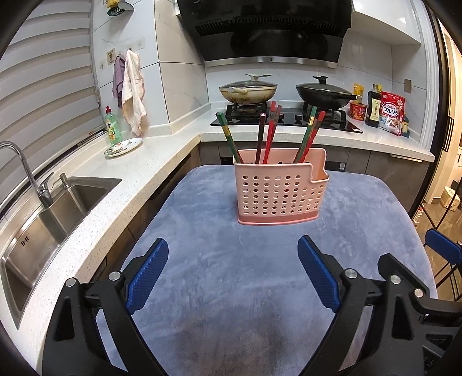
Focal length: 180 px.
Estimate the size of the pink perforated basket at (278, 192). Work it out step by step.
Real span ≈ 15.8 cm
Edges: (281, 148), (283, 224)
Apparent span = √((283 − 281)² + (224 − 148)²) = 76 px
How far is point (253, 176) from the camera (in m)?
0.305
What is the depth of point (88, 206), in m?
0.558
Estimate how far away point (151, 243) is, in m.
0.341
